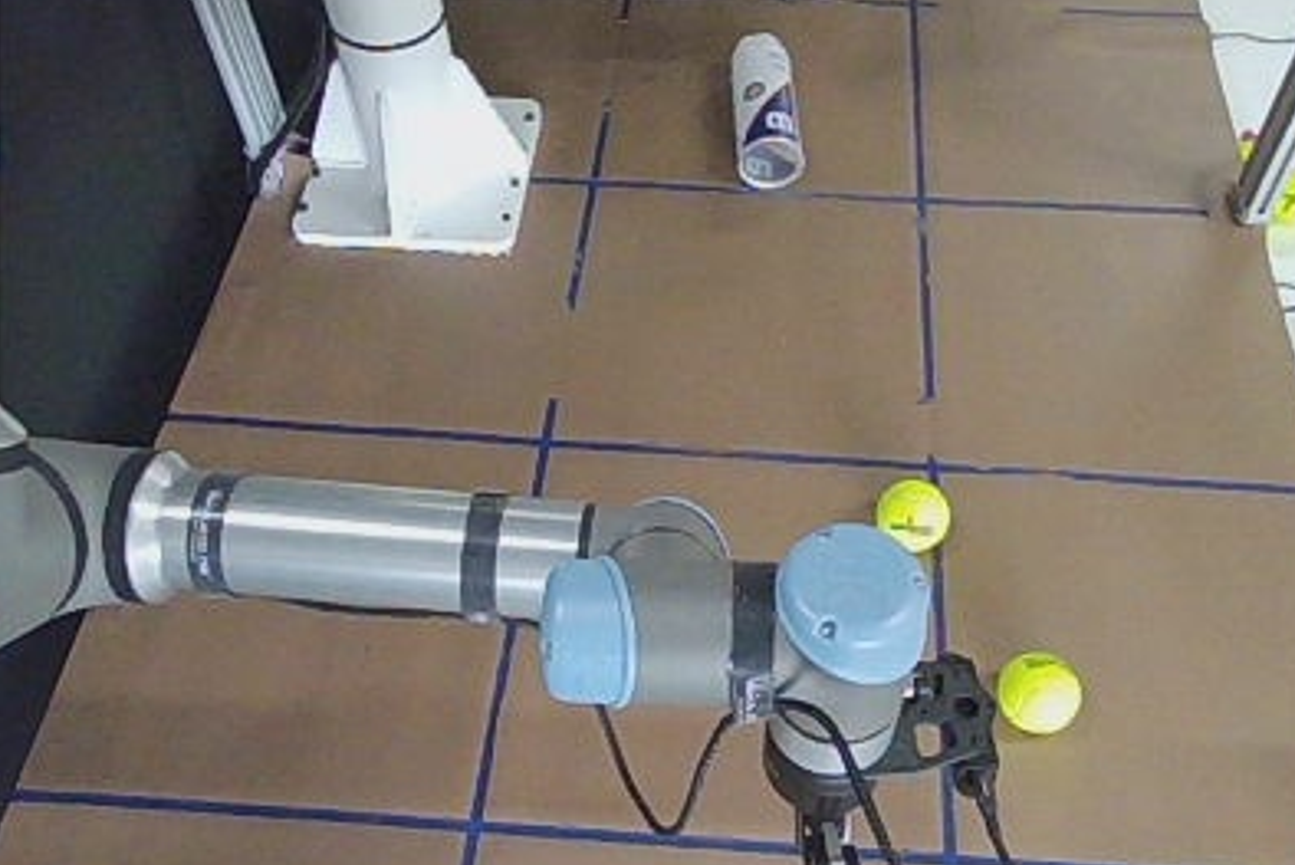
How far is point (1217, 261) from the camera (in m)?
1.40
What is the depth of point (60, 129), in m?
1.18
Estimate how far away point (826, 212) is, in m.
1.45
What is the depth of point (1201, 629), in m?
1.13
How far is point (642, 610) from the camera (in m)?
0.60
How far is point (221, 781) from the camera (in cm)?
104.6
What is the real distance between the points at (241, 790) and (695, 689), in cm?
60.2
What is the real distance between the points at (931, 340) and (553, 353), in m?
0.41
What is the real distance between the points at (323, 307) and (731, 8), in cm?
73.1
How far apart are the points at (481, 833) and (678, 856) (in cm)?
16.7
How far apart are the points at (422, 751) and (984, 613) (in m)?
0.53
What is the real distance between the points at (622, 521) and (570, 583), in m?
0.13
